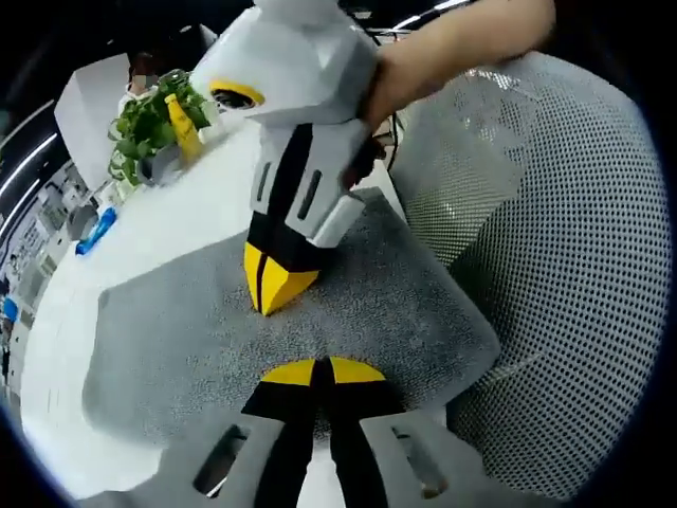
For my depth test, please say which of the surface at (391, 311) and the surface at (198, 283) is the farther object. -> the surface at (198, 283)
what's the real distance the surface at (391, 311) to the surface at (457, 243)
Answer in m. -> 0.078 m
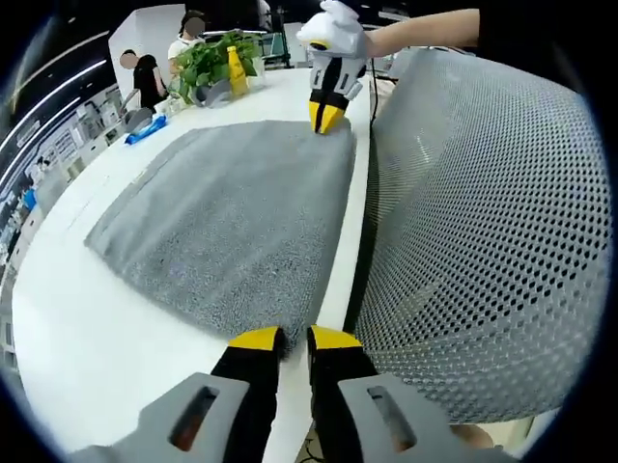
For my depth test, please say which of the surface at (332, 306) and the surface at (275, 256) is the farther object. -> the surface at (275, 256)
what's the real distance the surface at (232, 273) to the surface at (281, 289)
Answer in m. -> 0.041 m
